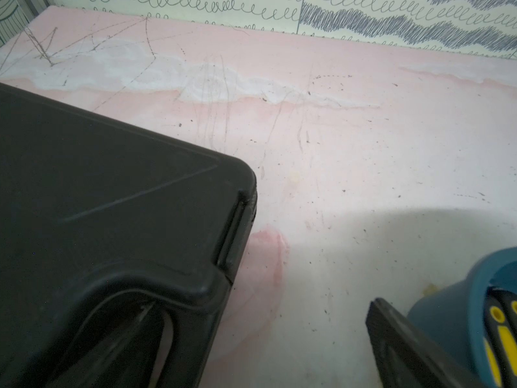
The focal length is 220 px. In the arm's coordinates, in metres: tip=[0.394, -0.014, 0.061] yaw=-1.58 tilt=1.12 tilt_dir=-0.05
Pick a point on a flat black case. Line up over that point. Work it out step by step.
Flat black case: at (93, 201)
Where the gripper would land: (259, 326)
Error right in the picture ≈ -0.076 m
Error up in the picture ≈ 0.036 m
Picture right, in the arm's axes = (cos(yaw), sin(yaw)) = (cos(-1.58), sin(-1.58)) = (-0.009, -1.000)
Picture up, in the arm's axes = (-sin(yaw), cos(yaw)) = (1.000, -0.009)
Move = error right × picture right + error up × picture up = -0.076 × (-0.009, -1.000) + 0.036 × (1.000, -0.009) = (0.037, 0.076) m
New position = tip + move = (0.394, -0.014) + (0.037, 0.076) = (0.431, 0.062) m
Length of the move = √(0.037² + 0.076²) = 0.085 m
Lined up before moving (within 0.02 m)? 0.085 ≥ 0.02, so no
